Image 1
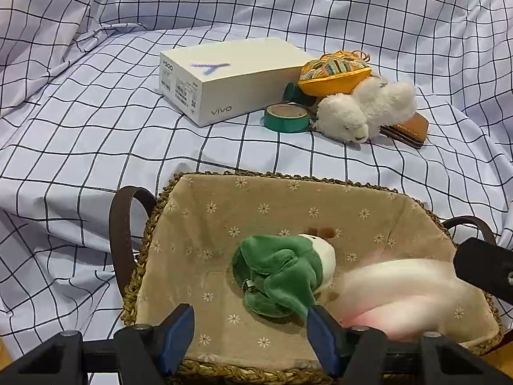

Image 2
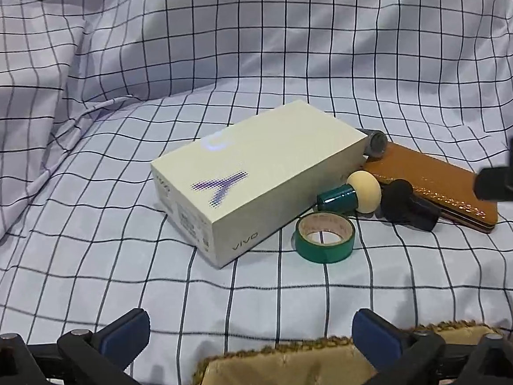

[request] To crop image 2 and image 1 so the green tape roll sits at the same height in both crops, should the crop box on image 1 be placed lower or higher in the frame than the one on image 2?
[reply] Higher
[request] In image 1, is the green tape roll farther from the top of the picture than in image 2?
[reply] No
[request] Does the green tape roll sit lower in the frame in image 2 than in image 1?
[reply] Yes
